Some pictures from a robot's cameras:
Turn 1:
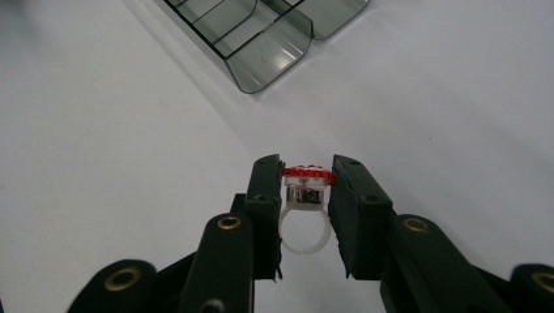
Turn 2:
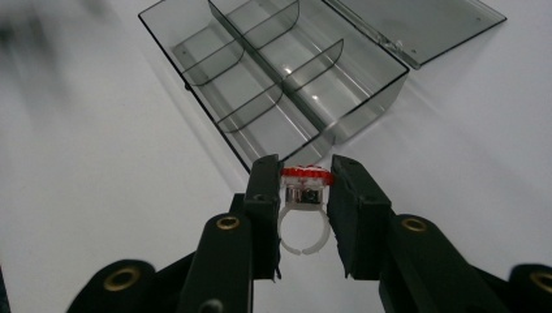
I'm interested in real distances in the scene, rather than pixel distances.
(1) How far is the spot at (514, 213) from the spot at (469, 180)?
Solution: 3.2 centimeters
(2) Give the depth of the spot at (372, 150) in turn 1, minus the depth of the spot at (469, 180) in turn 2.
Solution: -2.7 centimeters
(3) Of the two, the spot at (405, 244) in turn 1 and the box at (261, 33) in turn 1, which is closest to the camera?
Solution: the spot at (405, 244) in turn 1
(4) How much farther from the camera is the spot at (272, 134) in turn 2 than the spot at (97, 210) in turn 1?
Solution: 4.1 centimeters
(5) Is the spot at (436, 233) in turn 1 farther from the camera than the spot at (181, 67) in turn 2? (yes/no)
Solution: no
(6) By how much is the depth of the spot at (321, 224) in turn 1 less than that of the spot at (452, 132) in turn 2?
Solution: 5.3 centimeters
